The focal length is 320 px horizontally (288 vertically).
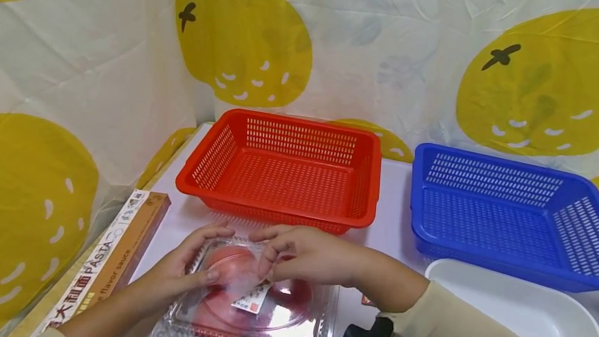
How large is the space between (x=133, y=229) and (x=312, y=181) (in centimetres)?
35.6

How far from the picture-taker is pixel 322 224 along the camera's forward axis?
0.582 meters

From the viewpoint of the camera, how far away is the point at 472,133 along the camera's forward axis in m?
0.654

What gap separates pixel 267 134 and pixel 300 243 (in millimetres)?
405

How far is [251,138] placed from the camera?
76.0 centimetres

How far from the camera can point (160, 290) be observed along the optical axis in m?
0.423

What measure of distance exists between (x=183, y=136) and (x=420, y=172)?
55.1cm

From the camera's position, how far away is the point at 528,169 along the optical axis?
2.177 feet

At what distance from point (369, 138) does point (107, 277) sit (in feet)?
1.756

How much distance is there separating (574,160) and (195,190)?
745mm

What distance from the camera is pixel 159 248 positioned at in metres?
0.595

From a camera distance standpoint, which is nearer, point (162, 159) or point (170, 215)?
point (170, 215)

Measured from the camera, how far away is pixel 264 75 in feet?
2.257

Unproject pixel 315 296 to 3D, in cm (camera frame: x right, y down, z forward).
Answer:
(2.2, 18.8, 44.7)

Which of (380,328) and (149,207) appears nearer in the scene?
(380,328)

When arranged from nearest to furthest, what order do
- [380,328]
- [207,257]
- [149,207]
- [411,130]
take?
[380,328], [207,257], [149,207], [411,130]

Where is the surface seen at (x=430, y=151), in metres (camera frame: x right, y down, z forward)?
(0.277, -0.041, 0.670)

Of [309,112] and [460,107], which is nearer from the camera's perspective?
[460,107]

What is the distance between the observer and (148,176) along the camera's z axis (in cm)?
69.5

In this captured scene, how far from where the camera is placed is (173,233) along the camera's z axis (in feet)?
2.034

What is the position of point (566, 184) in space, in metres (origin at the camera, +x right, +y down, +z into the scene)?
(0.538, 0.036, 0.638)

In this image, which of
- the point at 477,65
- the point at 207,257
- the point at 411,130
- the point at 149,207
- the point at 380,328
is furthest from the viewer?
the point at 411,130

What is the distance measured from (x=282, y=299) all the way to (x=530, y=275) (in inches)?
15.51
